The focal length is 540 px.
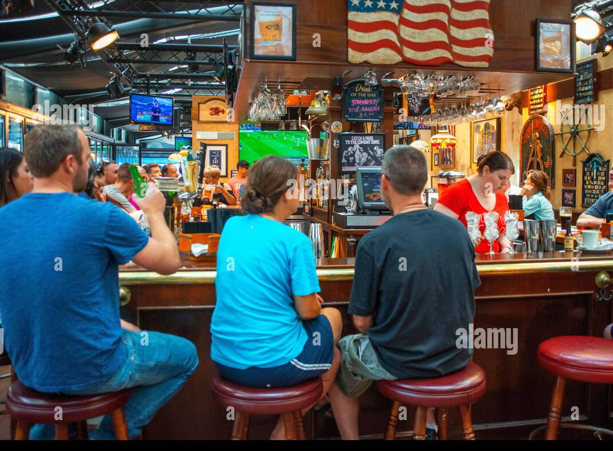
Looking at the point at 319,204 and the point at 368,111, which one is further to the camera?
the point at 319,204

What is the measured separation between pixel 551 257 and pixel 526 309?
315mm

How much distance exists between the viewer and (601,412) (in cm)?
304

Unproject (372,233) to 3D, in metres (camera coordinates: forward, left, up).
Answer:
(2.14, -0.26, -0.03)

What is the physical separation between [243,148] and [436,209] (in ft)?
33.8

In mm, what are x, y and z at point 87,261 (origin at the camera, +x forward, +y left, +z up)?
(1782, 710, -118)

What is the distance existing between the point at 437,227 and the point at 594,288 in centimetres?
144

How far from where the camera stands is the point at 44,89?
1338cm

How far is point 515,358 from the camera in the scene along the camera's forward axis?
2.95 m

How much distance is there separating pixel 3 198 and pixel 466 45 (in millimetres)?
3103

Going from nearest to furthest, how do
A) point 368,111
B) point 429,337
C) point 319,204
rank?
point 429,337 → point 368,111 → point 319,204

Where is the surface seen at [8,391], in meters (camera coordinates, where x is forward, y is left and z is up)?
(1.92, 1.04, -0.58)

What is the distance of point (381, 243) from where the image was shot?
208 cm

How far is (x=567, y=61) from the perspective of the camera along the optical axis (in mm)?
4020

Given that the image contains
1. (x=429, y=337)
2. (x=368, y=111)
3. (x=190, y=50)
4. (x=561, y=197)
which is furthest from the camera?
(x=190, y=50)

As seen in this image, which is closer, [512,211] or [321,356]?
[321,356]

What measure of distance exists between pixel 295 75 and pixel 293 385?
2870 mm

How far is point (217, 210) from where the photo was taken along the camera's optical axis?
116 inches

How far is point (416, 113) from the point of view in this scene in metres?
5.88

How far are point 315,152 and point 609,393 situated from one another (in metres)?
3.85

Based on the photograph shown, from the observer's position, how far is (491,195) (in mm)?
3875

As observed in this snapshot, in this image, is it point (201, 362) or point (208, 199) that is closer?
point (201, 362)

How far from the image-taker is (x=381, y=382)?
7.08 feet
